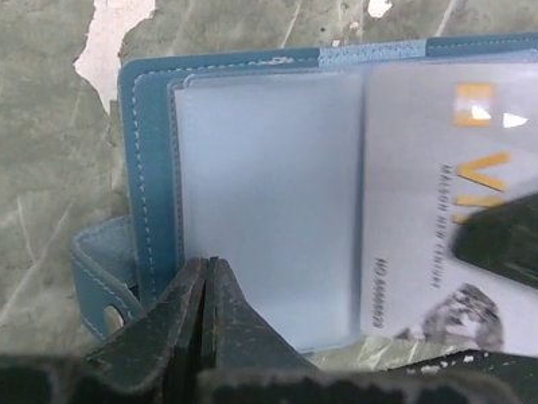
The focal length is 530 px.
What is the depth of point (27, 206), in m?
0.14
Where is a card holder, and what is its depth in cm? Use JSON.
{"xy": [197, 154], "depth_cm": 14.2}
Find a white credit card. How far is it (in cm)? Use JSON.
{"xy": [468, 138], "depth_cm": 14.1}
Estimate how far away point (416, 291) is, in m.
0.16
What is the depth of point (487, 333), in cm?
15.6
